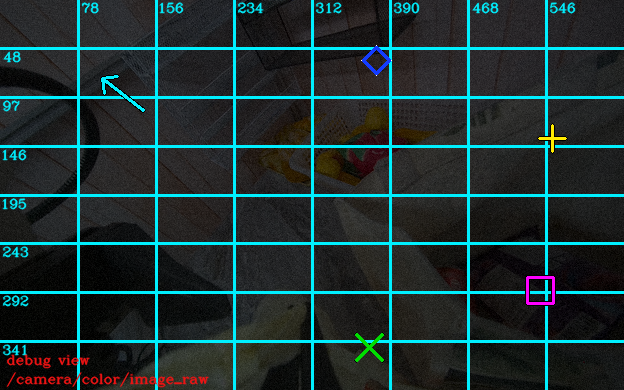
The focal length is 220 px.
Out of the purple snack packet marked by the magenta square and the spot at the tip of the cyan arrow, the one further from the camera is the spot at the tip of the cyan arrow.
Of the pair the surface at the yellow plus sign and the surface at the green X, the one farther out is the surface at the green X.
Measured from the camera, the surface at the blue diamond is 51.2 cm away.
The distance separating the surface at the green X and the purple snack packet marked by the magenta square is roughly 21.6 cm.
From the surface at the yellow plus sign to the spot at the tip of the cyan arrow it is 71.9 cm.
